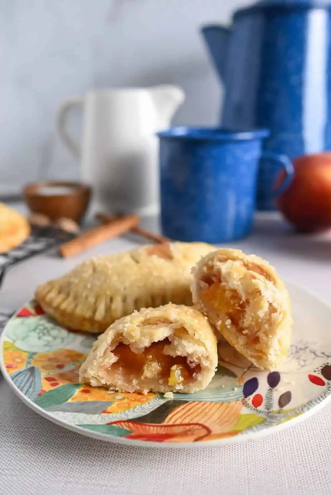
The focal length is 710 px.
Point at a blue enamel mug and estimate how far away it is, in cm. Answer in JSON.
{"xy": [212, 182], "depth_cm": 57.0}
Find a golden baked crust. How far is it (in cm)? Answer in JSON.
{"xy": [121, 285], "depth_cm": 45.1}
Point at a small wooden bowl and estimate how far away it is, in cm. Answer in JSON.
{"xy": [58, 200], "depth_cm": 61.1}
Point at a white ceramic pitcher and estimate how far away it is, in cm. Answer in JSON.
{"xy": [121, 143], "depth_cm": 64.7}
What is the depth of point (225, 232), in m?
0.587
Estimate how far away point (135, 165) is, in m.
0.656
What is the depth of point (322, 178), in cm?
58.1
